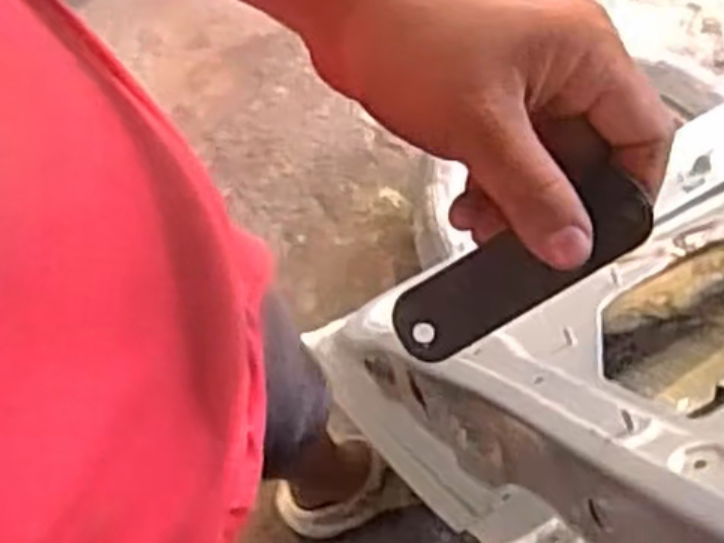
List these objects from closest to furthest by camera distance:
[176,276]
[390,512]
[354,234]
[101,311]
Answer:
[101,311] → [176,276] → [390,512] → [354,234]

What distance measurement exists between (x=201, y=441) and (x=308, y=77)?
137.5 centimetres

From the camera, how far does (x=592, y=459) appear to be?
0.650m

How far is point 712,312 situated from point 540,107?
28.40 inches

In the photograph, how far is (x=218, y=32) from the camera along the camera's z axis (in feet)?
5.697

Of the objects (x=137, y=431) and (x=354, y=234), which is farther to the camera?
(x=354, y=234)

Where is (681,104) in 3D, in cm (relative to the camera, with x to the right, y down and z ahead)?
(48.1, -25.2, 151.0)

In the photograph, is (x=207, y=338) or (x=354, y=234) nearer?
(x=207, y=338)

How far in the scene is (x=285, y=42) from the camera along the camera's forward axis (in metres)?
1.732

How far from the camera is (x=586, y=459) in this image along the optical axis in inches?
25.88

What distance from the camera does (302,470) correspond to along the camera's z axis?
1339mm

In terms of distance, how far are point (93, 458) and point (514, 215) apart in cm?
16.4

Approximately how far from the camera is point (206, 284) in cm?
39.5

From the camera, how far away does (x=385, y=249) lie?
5.144 ft

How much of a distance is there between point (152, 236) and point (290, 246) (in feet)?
4.022

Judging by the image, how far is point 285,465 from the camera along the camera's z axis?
4.374ft

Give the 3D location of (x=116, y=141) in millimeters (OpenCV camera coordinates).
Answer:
(-84, -44, 348)

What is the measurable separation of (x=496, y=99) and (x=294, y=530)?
1.151 metres

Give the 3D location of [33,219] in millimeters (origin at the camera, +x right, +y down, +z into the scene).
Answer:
(-95, -15, 296)

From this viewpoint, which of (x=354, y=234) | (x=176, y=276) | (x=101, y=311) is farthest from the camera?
(x=354, y=234)

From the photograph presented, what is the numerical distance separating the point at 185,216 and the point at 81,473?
110 mm

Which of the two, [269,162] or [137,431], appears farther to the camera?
[269,162]

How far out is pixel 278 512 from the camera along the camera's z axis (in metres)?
1.402
